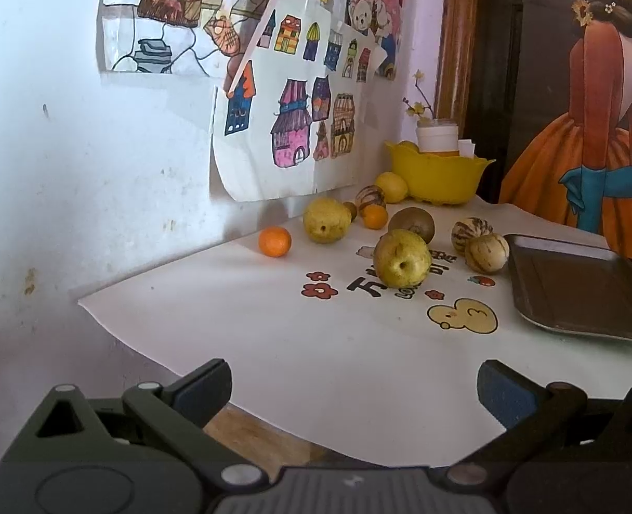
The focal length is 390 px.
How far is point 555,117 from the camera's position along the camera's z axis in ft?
2.715

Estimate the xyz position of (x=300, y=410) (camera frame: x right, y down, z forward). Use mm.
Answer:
(-9, 82, 196)

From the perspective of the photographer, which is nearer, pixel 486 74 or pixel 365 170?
pixel 365 170

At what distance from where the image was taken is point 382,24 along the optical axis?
617mm

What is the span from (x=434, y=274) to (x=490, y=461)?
0.342 metres

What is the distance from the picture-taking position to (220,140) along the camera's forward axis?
37.2 centimetres

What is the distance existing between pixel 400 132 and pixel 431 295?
0.575 m

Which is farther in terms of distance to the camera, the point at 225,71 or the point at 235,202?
the point at 235,202

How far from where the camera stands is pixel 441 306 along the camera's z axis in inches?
12.57

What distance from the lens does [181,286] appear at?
307mm

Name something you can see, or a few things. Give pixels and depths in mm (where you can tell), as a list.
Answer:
- brown kiwi (411, 222)
- empty metal tray (589, 293): 365 mm
- lemon (390, 187)
- yellow bowl (437, 173): 656 mm
- yellow pear (402, 257): 319 mm

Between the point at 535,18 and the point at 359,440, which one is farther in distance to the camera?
the point at 535,18

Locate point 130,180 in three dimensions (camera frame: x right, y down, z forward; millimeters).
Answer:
(-157, -64, 294)

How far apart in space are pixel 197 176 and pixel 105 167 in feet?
0.354

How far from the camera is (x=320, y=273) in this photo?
0.367 metres

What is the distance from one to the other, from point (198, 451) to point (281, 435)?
12.7cm

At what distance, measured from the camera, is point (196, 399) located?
10.9cm

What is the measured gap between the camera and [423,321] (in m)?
0.296
